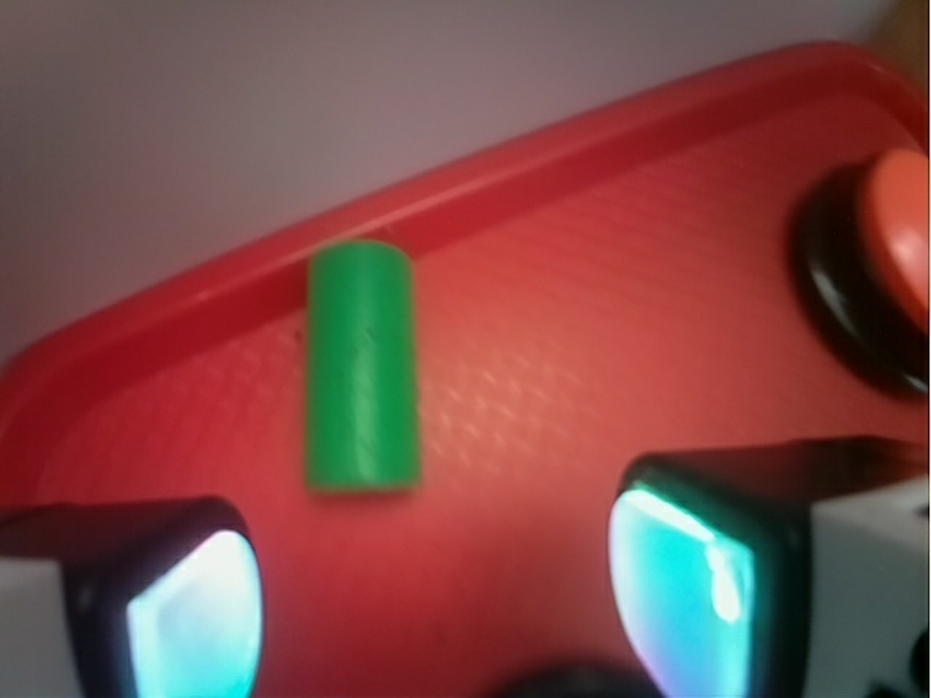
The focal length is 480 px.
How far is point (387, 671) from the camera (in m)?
0.129
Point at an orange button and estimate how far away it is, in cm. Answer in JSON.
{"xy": [893, 192], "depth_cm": 13.9}
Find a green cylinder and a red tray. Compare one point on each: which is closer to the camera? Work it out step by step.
Green cylinder: at (364, 429), depth ≈ 13.0 cm
Red tray: at (608, 313), depth ≈ 16.1 cm
Comparison: 13.0 < 16.1
Closer to the camera: green cylinder
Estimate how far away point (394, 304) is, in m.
0.144
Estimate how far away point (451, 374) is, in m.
0.153
